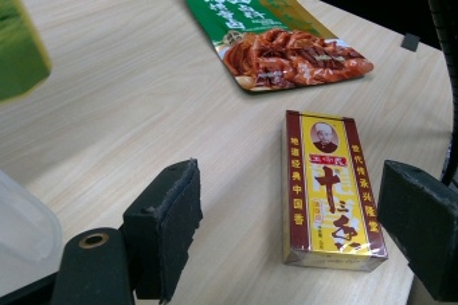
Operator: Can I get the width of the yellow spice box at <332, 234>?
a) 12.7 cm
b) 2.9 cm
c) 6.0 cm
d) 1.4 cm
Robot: c
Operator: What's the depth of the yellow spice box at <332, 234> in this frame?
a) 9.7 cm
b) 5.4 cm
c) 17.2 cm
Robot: c
